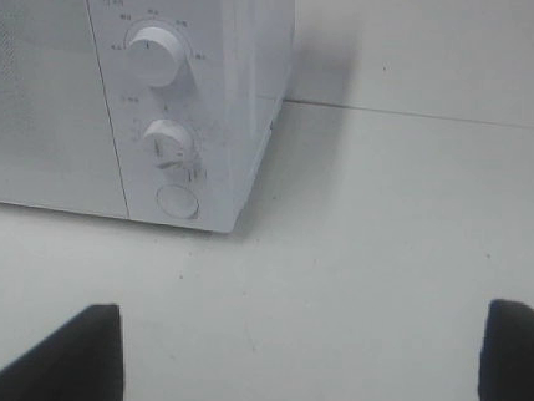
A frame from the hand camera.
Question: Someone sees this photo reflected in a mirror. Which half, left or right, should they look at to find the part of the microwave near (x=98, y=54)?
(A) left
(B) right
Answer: (B)

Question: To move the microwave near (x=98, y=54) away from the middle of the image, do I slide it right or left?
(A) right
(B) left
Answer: (B)

